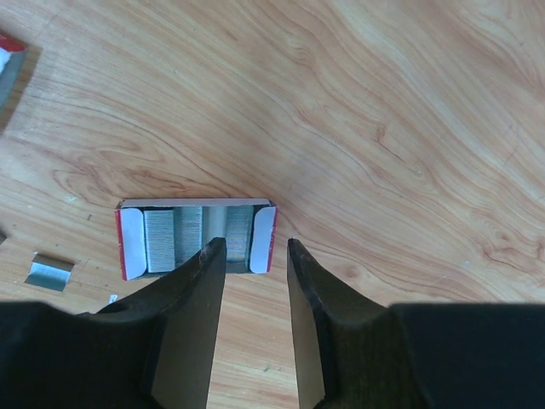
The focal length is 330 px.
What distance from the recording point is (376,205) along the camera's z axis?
18.0cm

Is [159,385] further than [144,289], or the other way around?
[144,289]

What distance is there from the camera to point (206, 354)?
0.347 feet

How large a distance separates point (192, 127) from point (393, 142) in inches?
3.87

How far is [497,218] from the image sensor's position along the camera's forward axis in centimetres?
20.5

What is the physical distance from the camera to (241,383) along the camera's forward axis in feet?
0.725

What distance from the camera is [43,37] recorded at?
0.381ft

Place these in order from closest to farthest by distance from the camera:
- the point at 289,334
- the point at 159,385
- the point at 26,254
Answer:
1. the point at 159,385
2. the point at 26,254
3. the point at 289,334

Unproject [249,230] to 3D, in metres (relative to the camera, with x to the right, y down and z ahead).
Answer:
(-0.010, 0.013, 0.158)

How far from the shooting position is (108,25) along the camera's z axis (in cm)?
11.9

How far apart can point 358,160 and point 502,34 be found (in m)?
0.087

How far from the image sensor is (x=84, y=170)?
0.139m

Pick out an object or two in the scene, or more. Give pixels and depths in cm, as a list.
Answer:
- loose strip (48, 273): 15.3 cm

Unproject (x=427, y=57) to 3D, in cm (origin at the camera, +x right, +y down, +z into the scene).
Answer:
(7.2, -6.6, 15.0)

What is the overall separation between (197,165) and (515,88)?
0.164m

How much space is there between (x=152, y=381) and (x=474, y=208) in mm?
200

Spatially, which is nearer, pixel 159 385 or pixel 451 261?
pixel 159 385

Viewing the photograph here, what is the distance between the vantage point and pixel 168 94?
0.133 m
